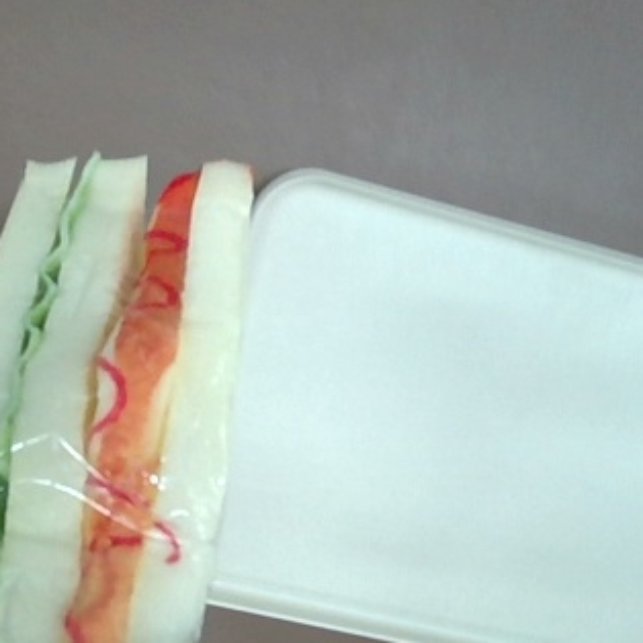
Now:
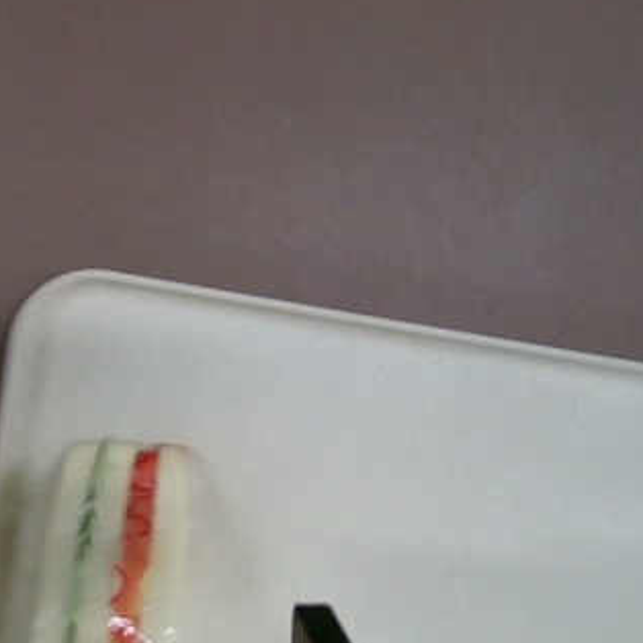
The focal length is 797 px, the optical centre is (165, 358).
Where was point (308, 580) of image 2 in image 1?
[431, 412]
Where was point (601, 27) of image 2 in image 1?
out of view
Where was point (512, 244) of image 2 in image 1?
[611, 183]
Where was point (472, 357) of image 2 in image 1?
[569, 263]
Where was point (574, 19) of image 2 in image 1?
out of view
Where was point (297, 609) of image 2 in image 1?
on the gripper
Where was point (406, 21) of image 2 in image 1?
[564, 7]
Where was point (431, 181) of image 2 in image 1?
[561, 131]
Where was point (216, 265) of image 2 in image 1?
[399, 178]
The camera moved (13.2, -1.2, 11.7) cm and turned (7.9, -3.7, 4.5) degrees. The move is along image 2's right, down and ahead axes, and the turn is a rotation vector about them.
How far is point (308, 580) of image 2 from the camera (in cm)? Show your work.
Match in image 1: (431, 412)
Lens distortion: small
Corrected for the turn = (431, 412) rotated by (-7.9, 3.7, -4.5) degrees = (503, 503)
Disparity in x = 503 - 308 = 195 px
Pixels from centre = 503 - 165 = 338 px
Depth = (focal length * move right - pixels from centre * move ahead) / disparity = (797 * 13.2 - 338 * 11.7) / 195 = (10520.4 - 3954.6) / 195 = 6565.8 / 195 = 33.7 cm
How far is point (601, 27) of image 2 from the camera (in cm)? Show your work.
Match in image 1: out of view, so can't triangulate
Estimated depth ~ 31.6 cm
